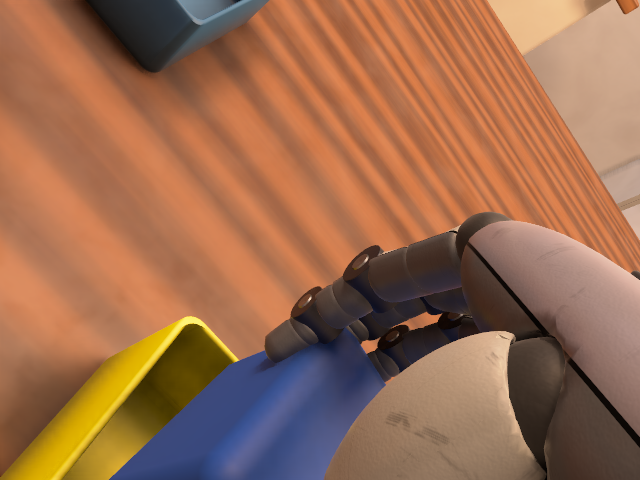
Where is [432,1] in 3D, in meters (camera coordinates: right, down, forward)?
(0.155, -0.328, 0.784)

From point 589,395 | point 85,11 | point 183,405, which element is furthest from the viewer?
point 85,11

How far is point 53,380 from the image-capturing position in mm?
226

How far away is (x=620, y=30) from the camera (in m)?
3.212

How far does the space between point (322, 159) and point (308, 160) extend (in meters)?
0.018

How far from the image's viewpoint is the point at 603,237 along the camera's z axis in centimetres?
95.8

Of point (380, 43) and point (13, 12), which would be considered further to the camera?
point (380, 43)

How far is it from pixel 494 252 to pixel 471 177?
1.816 feet

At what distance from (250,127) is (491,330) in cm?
31.0

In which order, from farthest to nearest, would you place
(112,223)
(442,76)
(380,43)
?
1. (442,76)
2. (380,43)
3. (112,223)

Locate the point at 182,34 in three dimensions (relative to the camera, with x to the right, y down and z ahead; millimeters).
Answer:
(-74, -111, 307)

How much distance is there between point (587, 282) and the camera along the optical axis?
0.084 meters

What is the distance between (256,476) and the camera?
0.125 m

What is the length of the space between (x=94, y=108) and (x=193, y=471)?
224 mm

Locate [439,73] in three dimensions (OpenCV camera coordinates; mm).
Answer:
(145, -202, 690)

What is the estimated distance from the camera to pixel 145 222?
0.947 feet

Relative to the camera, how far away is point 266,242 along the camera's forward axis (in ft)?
1.143

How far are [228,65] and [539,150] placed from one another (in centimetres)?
63.4

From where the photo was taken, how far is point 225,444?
0.421 feet

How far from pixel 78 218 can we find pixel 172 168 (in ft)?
0.224

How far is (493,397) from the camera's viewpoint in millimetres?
75

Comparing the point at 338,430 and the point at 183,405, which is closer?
the point at 338,430

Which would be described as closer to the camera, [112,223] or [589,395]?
[589,395]
